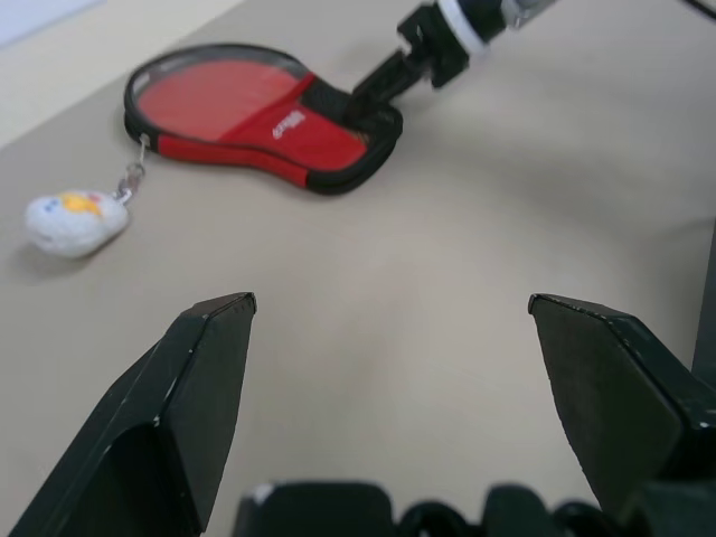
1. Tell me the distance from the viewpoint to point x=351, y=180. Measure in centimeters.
34.4 centimeters from the camera.
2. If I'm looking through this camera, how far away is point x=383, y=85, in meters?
I'd say 0.362 meters.
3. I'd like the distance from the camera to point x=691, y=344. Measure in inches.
Point x=691, y=344 sits about 9.6 inches away.
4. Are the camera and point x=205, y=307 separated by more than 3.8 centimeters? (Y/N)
Y
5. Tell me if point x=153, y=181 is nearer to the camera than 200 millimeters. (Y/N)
N
